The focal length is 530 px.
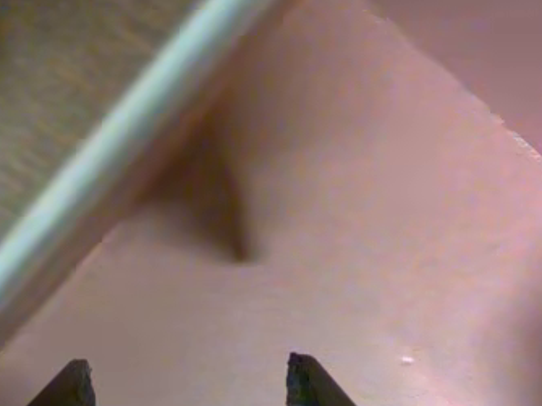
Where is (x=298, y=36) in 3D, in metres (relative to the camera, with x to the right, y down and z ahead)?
(0.006, -0.036, 0.116)

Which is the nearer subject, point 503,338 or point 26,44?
point 26,44

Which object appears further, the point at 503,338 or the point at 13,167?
the point at 503,338

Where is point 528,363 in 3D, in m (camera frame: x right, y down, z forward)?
(0.058, 0.037, 0.134)

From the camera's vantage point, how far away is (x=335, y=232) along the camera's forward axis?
4.84 inches

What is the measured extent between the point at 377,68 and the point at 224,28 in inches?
1.36

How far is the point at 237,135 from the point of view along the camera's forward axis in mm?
117

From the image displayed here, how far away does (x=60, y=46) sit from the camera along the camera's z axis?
0.111m

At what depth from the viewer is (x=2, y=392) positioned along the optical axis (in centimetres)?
11.7

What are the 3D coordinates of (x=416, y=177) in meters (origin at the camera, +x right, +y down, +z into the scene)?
(0.031, -0.006, 0.124)

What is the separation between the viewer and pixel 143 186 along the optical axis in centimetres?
11.6

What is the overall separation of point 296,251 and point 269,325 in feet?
0.061

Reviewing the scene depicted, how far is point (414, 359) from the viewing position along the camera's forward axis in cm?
13.0

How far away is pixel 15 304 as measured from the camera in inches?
4.57

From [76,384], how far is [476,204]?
9.4cm

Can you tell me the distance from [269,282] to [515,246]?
0.183 ft

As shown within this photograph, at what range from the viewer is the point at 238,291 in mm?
122

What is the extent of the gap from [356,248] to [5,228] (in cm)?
8.1

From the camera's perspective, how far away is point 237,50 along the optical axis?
11.5 cm

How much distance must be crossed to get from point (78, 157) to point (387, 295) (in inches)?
3.05
